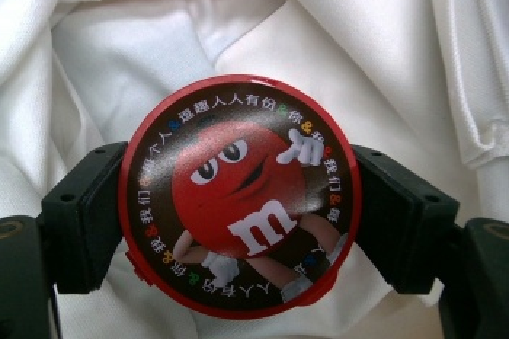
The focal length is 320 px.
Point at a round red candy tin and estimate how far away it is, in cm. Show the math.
Pixel: (240, 192)
Edge pixels: (239, 76), (239, 317)
Span in pixels = 317 - 76 = 241 px
Actual span: about 6.1 cm
Distance = focal length * actual span / span in pixels = 320 * 6.1 / 241 = 8.1 cm
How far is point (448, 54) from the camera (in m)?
0.121
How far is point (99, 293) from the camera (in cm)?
10.8
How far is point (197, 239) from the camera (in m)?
0.079
